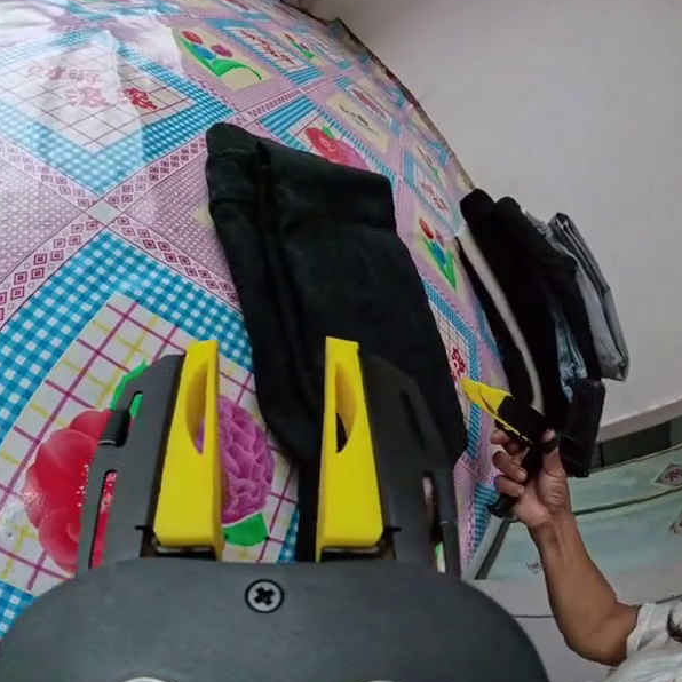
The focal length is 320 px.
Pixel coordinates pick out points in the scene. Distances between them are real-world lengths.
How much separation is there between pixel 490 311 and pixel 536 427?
0.376 m

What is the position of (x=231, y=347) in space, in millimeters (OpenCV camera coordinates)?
(-67, 4, 188)

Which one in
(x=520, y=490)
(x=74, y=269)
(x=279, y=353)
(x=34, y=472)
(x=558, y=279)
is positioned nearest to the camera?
(x=34, y=472)

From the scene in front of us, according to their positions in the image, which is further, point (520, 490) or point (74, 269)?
point (520, 490)

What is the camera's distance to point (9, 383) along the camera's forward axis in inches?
3.57

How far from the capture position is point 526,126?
917mm

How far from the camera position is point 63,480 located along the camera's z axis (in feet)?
0.316

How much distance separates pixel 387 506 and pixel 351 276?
7.94 inches

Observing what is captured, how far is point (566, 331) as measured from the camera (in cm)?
53.1

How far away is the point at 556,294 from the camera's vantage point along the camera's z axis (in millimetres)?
527

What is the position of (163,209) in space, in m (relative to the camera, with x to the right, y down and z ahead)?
(-0.116, -0.090, 0.183)

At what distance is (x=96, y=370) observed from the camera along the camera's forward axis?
0.125m

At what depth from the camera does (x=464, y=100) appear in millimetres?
1019

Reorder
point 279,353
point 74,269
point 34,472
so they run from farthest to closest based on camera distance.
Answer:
1. point 279,353
2. point 74,269
3. point 34,472

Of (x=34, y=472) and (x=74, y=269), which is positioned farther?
(x=74, y=269)

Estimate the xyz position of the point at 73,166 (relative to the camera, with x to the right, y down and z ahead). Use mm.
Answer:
(-167, -118, 142)

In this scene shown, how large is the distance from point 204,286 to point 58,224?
0.098 metres

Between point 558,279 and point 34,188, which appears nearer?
point 34,188

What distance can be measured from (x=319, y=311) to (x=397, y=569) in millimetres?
181

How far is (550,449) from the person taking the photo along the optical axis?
29.5 centimetres

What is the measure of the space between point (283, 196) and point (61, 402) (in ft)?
0.641

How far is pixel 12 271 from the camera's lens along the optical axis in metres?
0.103

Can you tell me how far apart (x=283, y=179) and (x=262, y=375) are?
14.8 centimetres
